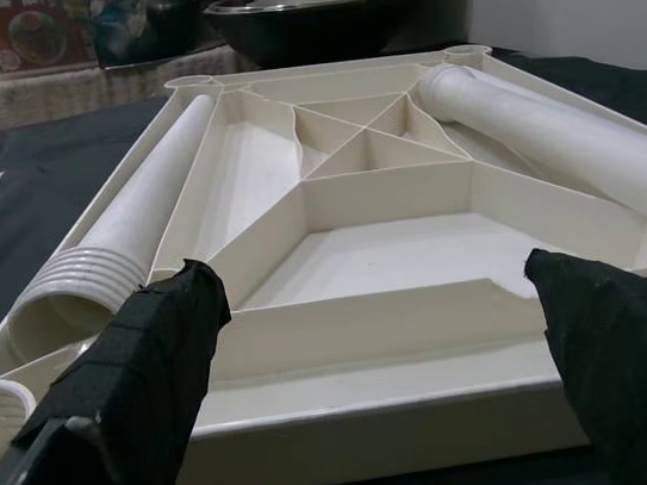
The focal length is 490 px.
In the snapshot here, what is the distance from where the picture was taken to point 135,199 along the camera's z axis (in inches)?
9.93

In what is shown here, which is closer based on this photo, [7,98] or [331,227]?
[331,227]

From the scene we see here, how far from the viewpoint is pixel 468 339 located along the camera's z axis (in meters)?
0.171

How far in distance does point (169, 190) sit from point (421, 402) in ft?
0.637

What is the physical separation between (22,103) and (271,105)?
26.17 inches

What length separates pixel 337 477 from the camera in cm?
14.6

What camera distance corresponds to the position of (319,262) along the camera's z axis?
0.244 meters

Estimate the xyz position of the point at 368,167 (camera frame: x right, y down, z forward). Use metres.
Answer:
(0.031, -0.051, 0.330)

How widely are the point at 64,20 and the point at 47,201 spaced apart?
0.658 m

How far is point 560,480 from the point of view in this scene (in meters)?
0.141

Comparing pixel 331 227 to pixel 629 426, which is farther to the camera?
pixel 331 227

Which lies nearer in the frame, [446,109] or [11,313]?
[11,313]

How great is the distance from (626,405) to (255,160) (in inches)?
12.66

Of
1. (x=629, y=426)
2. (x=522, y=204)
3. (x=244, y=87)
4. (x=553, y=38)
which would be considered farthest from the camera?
(x=553, y=38)

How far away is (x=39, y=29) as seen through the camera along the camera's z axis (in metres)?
0.847

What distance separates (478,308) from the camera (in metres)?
0.166

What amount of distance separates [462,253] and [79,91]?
0.867m

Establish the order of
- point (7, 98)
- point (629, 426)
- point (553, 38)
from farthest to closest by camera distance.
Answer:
point (7, 98) > point (553, 38) > point (629, 426)

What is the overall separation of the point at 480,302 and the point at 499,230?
0.099m

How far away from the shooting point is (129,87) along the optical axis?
0.910 m

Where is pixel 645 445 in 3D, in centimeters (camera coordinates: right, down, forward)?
(4.5, 2.8, 6.6)

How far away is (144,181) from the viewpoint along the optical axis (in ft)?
0.915

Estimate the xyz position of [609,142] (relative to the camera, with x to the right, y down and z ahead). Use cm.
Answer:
(13.4, -4.7, 22.1)
